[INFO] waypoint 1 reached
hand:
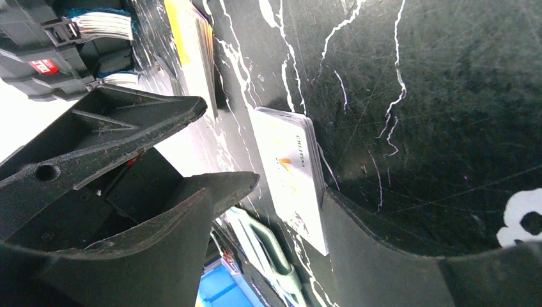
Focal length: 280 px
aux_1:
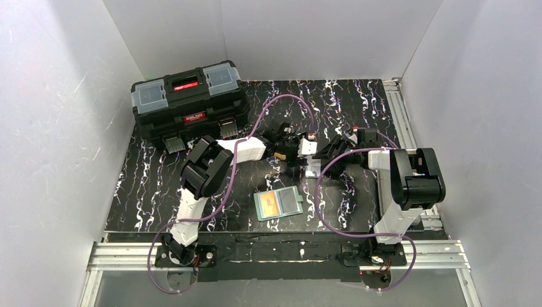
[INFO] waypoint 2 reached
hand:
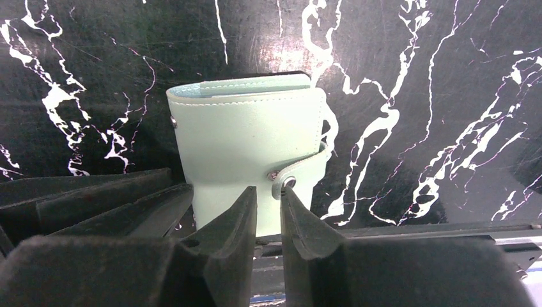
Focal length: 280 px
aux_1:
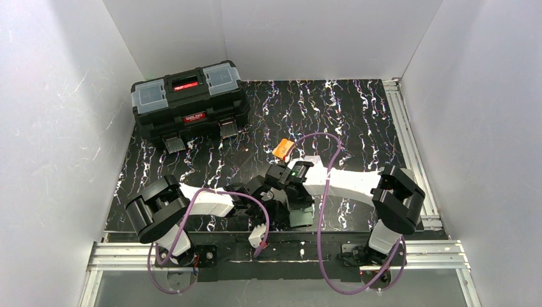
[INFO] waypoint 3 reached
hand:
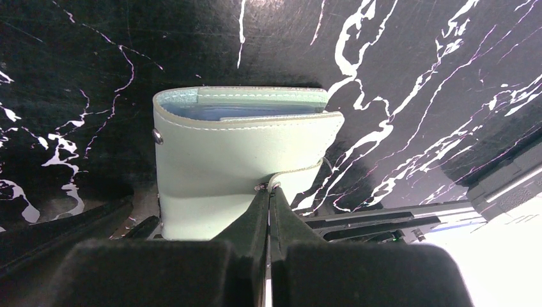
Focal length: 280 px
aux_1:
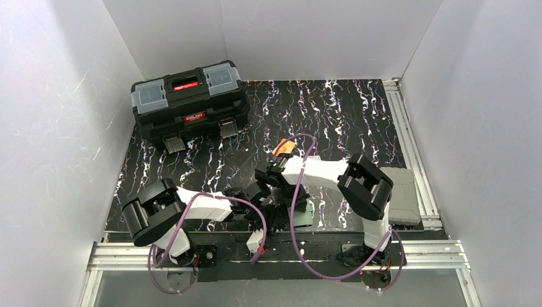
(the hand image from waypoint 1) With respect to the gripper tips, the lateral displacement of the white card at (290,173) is 1.3 centimetres right.
